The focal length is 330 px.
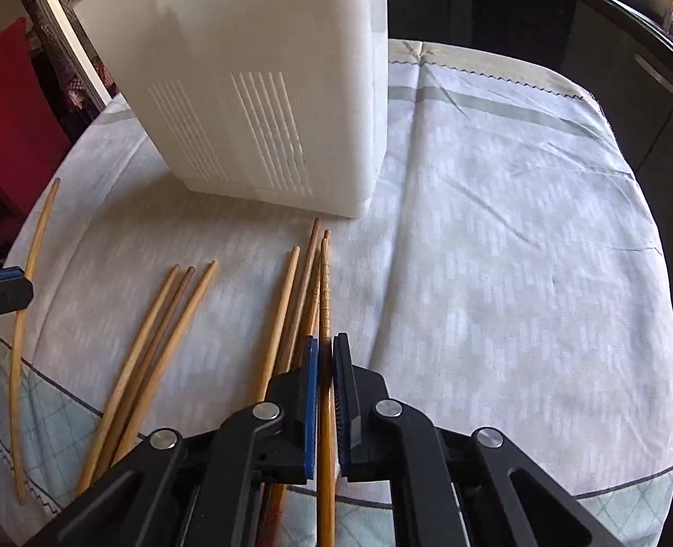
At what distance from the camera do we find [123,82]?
12.2 centimetres

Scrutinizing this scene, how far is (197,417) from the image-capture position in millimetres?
144

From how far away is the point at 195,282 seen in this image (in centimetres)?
18.0

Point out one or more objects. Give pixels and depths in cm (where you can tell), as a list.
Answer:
- red chair (5, 99)
- reddish-brown chopstick (325, 290): 16.0 cm

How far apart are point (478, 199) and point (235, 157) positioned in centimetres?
14.7

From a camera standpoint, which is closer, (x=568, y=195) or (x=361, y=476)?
(x=361, y=476)

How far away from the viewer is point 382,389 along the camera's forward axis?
3.63 inches

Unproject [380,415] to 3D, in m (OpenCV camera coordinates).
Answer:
(0.011, 0.036, 0.077)

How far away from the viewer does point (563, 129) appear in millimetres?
217

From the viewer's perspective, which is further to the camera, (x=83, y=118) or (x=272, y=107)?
(x=83, y=118)

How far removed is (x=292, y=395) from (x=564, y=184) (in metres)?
0.229

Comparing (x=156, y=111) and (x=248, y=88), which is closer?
(x=248, y=88)

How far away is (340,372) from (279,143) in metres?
0.106

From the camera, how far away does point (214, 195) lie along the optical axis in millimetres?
209

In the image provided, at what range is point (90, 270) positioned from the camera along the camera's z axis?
19.3 centimetres

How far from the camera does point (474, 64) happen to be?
0.269m

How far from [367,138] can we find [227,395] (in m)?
0.139

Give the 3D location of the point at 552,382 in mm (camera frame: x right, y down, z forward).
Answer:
(112, 56, 135)
